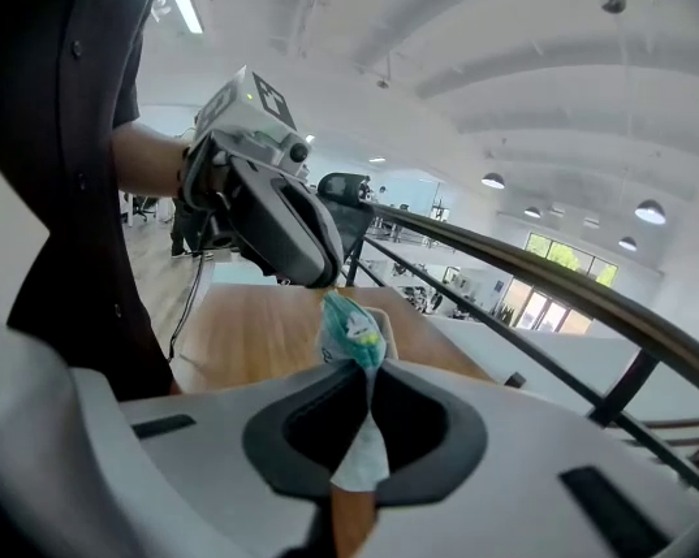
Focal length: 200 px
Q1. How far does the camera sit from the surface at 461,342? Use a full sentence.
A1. The camera is separated from the surface at 461,342 by 2.022 metres.

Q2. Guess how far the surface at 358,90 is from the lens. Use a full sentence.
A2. The surface at 358,90 is at a depth of 2.972 metres.

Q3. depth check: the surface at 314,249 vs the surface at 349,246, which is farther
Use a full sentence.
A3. Of the surface at 314,249 and the surface at 349,246, the one sitting further away is the surface at 349,246.

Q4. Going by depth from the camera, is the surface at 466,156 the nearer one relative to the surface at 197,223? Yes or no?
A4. no

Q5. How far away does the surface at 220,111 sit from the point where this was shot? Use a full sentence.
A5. The estimated depth of the surface at 220,111 from the camera is 0.098 metres.

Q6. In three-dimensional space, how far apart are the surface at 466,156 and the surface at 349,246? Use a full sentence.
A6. The real-world distance between the surface at 466,156 and the surface at 349,246 is approximately 5.663 metres.

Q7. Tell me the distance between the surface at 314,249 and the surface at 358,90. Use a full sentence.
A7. The real-world distance between the surface at 314,249 and the surface at 358,90 is approximately 4.806 metres.

